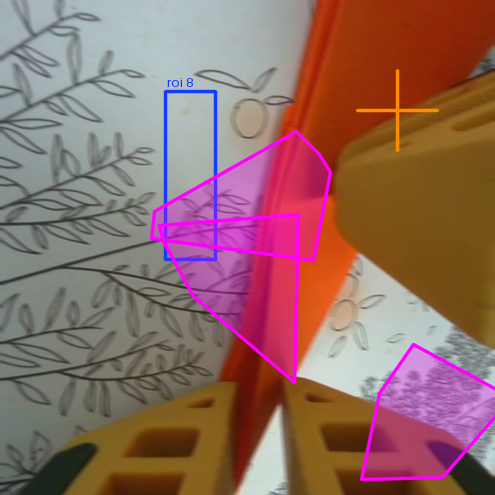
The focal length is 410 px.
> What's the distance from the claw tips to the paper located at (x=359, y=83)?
3.0 inches
